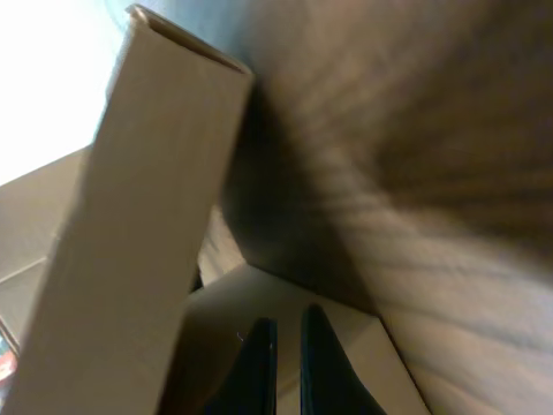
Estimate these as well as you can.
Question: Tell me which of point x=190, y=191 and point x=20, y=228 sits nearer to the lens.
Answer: Point x=190, y=191

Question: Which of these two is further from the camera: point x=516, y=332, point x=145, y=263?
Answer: Point x=145, y=263

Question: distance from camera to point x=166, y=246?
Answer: 10.9 centimetres

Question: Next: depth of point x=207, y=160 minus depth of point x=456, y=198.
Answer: 3.9 centimetres

